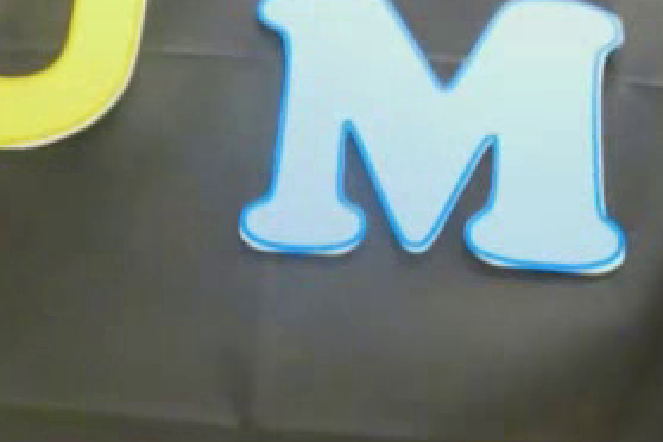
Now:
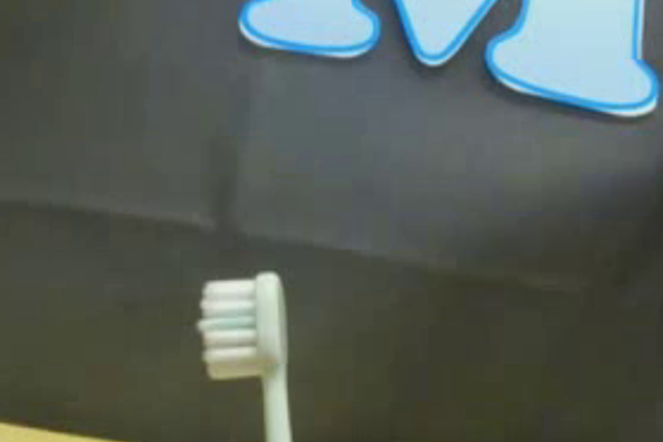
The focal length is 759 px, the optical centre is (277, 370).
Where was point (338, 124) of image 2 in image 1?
[338, 318]
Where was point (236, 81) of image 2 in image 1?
[243, 286]
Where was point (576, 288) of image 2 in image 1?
[573, 436]
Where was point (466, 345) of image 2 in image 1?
out of view
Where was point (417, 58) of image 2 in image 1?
[402, 247]
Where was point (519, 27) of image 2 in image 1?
[491, 204]
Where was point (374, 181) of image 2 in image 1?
[376, 364]
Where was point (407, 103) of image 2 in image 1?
[398, 290]
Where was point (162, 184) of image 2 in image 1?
[186, 383]
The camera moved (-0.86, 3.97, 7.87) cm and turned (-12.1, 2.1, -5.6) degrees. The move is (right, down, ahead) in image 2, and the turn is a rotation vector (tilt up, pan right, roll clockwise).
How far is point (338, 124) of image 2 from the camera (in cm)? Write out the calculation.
Match in image 1: (338, 318)
Lens distortion: too large to triangulate
Depth ≈ 68.6 cm
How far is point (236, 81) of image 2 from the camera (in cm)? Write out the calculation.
Match in image 1: (243, 286)
Lens distortion: too large to triangulate
Depth ≈ 67.2 cm
